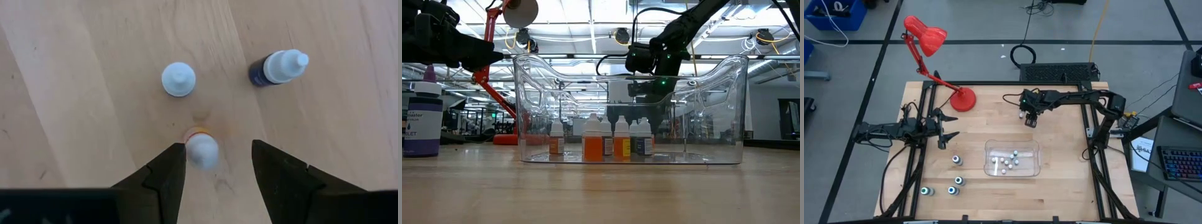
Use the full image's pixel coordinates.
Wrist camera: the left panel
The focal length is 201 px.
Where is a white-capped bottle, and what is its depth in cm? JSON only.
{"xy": [178, 79], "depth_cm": 9.0}
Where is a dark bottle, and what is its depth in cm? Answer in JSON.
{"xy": [277, 67], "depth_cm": 10.2}
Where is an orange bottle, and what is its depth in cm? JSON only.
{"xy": [201, 148], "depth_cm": 9.6}
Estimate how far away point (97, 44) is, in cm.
12.7
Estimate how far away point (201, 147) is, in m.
0.096
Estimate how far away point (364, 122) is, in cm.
15.0
